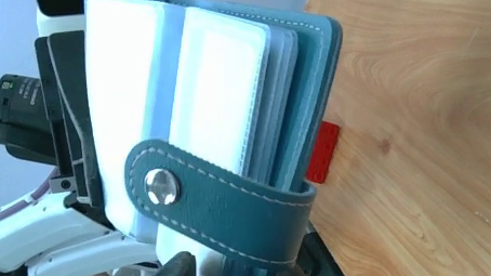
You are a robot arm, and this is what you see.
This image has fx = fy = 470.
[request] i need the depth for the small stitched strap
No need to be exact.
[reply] 12cm
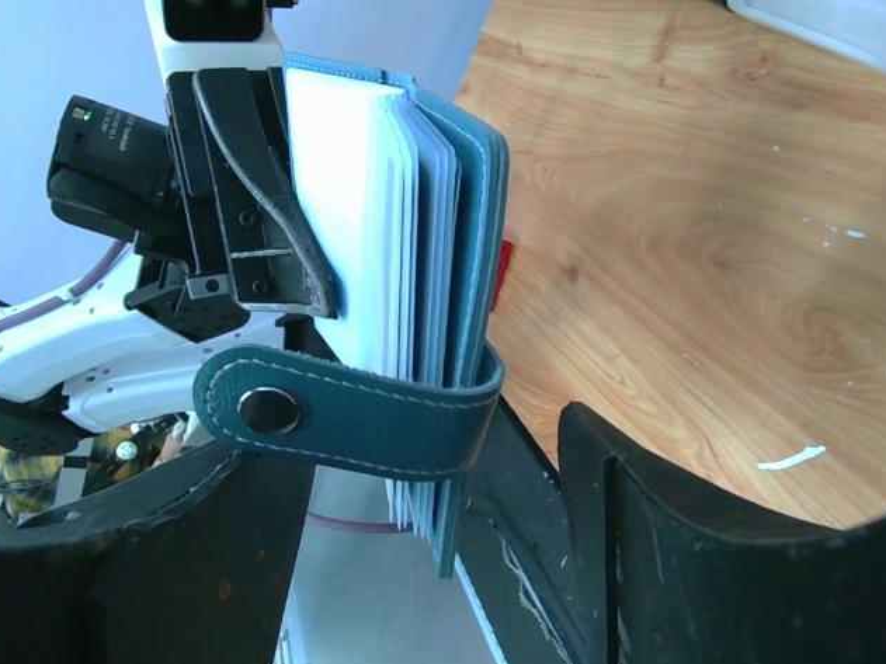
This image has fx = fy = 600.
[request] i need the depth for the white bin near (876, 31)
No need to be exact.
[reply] 24cm
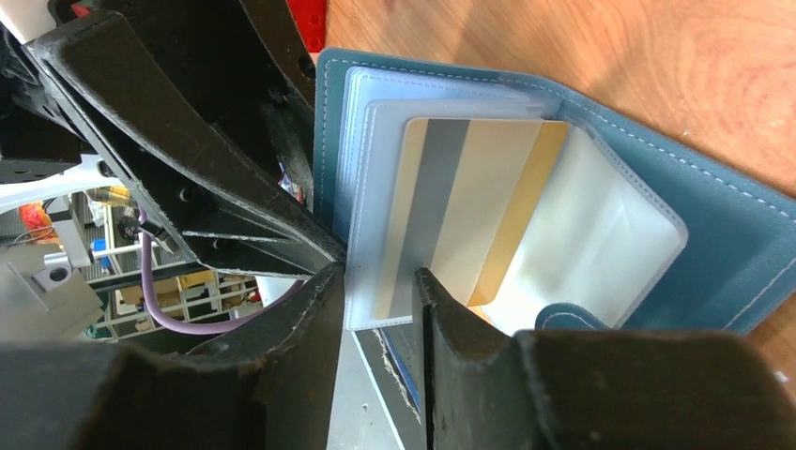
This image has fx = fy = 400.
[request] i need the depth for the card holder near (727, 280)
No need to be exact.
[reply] 10cm
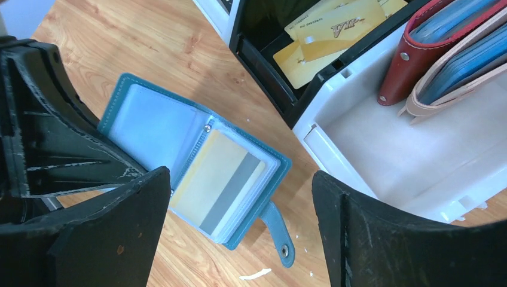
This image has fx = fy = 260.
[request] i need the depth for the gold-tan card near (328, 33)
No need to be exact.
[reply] 27cm
